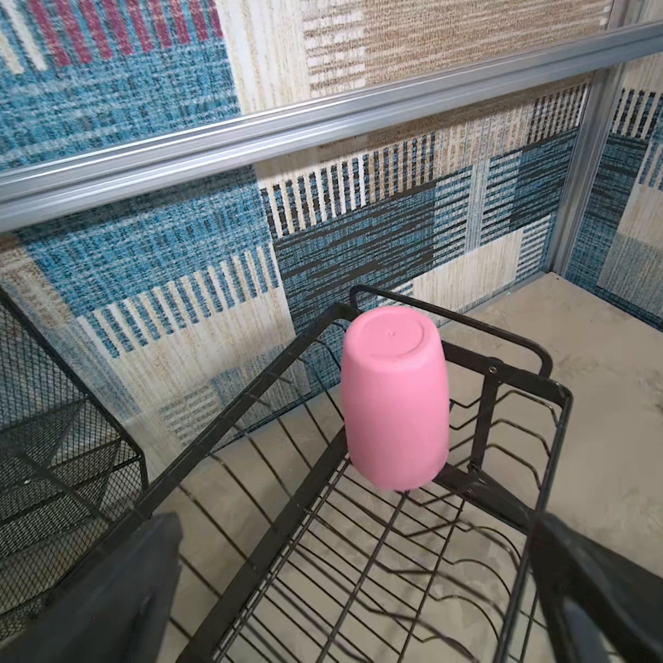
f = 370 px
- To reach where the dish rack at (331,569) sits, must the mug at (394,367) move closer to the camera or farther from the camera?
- Farther
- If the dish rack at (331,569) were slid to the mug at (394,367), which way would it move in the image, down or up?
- Up
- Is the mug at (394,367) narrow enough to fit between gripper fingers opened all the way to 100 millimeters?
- Yes
